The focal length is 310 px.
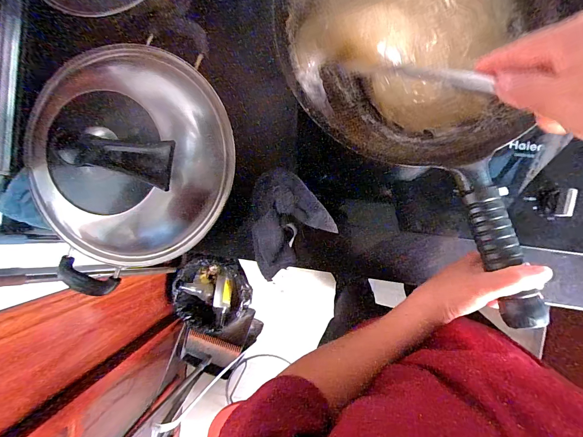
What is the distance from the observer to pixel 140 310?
108.4 cm

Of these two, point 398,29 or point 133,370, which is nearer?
point 398,29

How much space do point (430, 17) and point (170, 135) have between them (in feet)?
1.16

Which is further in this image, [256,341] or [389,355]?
[256,341]

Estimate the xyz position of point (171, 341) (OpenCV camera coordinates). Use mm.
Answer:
(-465, 477, 1198)

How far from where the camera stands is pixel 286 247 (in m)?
0.50

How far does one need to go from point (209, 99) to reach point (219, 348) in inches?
45.84

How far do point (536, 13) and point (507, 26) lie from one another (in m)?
0.03

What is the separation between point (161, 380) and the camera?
45.27 inches

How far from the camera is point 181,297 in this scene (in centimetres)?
118.2

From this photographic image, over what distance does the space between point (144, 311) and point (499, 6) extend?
48.25 inches

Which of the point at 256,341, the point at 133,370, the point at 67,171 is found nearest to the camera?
the point at 67,171

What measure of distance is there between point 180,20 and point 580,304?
0.73 metres

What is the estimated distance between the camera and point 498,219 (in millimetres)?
309

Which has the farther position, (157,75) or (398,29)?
(157,75)

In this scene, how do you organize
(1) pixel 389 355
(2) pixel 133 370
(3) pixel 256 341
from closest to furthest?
(1) pixel 389 355
(2) pixel 133 370
(3) pixel 256 341

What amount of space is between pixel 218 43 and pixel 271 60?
0.251 feet

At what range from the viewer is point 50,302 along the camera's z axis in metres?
0.68

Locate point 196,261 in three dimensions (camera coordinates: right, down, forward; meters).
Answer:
(-0.357, 0.164, 1.164)

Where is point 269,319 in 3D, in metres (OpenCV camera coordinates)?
(-0.100, 0.452, 1.387)

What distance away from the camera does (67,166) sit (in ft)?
1.33

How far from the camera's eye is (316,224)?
1.621 feet

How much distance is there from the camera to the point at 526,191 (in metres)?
0.47
